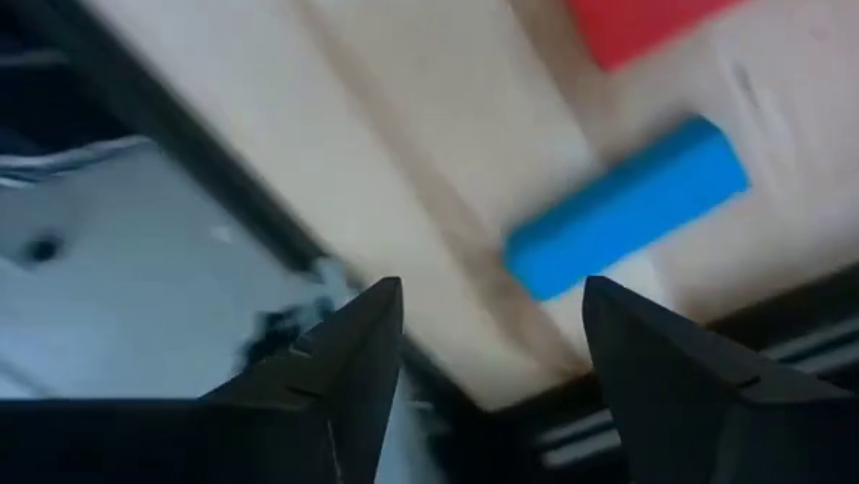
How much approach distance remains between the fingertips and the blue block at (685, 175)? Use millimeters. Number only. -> 37
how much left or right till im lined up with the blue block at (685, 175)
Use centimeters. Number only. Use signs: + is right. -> 5.5
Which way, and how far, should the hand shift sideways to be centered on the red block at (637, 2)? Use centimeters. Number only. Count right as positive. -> 3.4
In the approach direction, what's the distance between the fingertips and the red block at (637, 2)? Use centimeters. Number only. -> 3.3
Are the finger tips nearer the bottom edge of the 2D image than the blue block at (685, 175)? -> yes
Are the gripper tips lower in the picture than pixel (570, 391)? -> no
